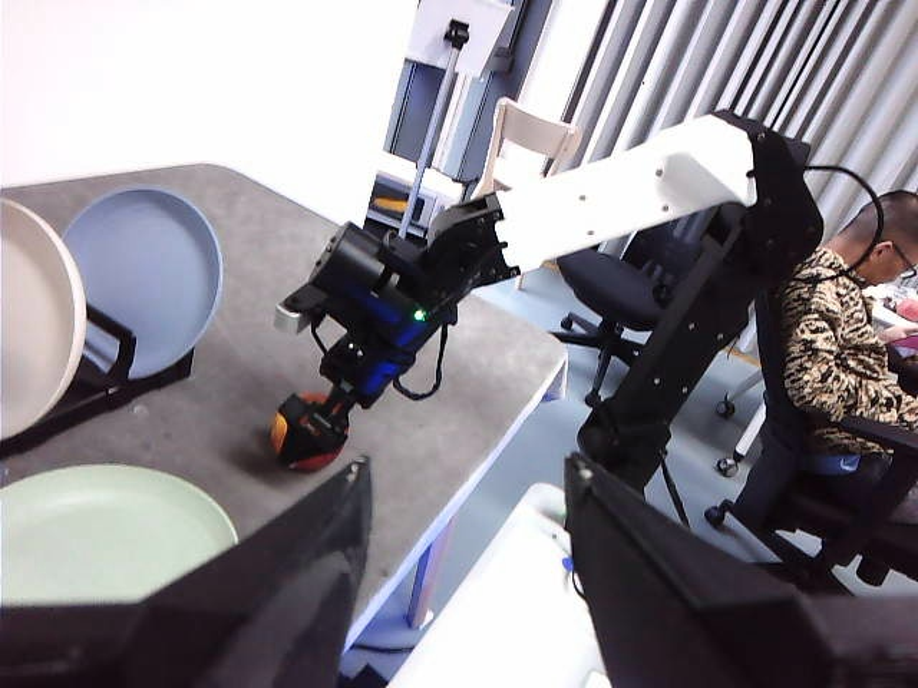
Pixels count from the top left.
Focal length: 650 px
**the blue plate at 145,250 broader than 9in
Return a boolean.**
false

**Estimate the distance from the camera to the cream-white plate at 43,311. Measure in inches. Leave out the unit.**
21.2

